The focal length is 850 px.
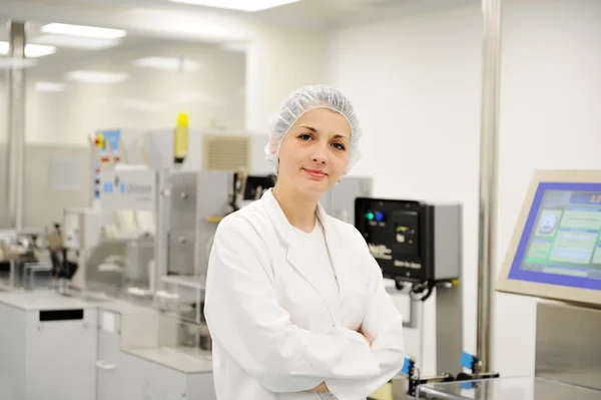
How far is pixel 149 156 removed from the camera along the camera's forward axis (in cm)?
502

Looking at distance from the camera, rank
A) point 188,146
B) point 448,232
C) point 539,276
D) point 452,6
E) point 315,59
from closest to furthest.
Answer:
point 539,276
point 448,232
point 188,146
point 452,6
point 315,59

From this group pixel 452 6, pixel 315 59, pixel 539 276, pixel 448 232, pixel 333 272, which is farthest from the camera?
pixel 315 59

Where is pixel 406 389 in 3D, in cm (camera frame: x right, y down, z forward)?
(42, 75, 336)

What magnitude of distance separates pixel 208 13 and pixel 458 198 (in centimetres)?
237

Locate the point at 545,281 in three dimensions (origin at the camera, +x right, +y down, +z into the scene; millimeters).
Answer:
(809, 268, 2803)

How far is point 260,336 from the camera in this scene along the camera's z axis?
1.81 meters

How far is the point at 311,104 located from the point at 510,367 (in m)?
3.80

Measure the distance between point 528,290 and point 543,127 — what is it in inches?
103

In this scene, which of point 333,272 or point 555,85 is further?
point 555,85

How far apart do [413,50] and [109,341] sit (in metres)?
3.05

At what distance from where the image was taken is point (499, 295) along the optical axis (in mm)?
5379

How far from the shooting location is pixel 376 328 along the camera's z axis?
2.05 m

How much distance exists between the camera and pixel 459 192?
578 cm

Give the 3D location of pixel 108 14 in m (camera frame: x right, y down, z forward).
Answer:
(-1.38, -1.34, 6.12)

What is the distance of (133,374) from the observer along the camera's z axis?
446 cm

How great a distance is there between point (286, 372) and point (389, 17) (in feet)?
16.4

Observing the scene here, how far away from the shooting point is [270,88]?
22.3 feet

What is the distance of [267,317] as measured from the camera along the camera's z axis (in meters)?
1.82

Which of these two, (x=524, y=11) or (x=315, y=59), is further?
(x=315, y=59)

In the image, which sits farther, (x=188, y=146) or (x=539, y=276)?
(x=188, y=146)

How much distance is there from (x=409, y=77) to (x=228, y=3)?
5.19 feet

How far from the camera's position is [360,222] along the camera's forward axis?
3.87 m
